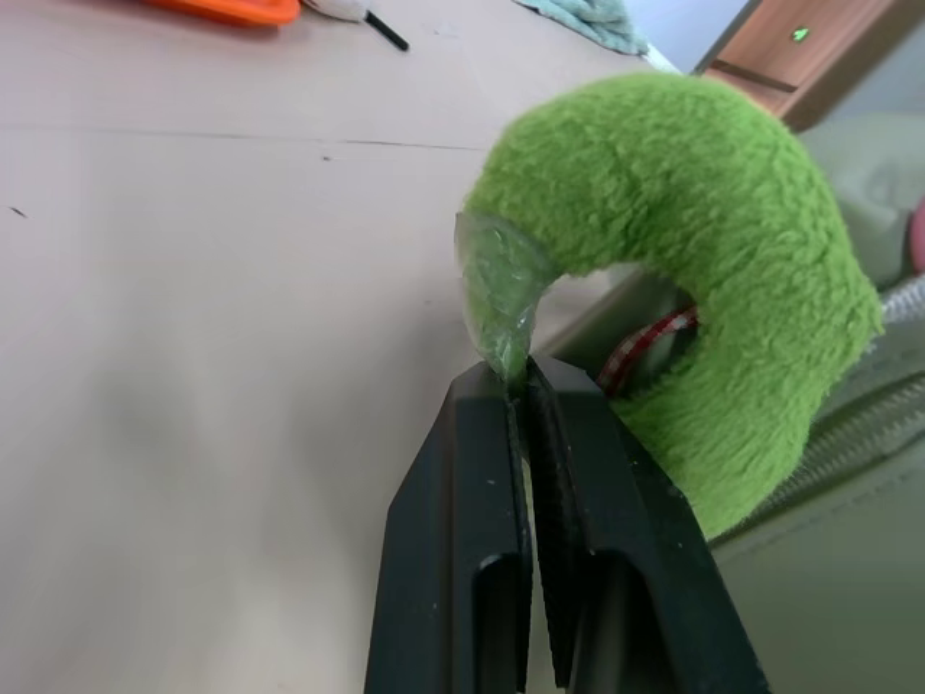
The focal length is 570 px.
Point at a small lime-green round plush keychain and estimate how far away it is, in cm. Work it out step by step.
Location: (694, 259)
Endpoints: (500, 139), (825, 394)
Size in the image = sqrt((825 - 500)**2 + (394 - 139)**2) = 413 px
Actual size ~ 5.8 cm
Depth = focal length * actual size / size in the image = 570 * 5.8 / 413 = 8.0 cm
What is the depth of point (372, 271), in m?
0.22
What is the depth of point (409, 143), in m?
0.30
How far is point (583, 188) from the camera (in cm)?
7.5
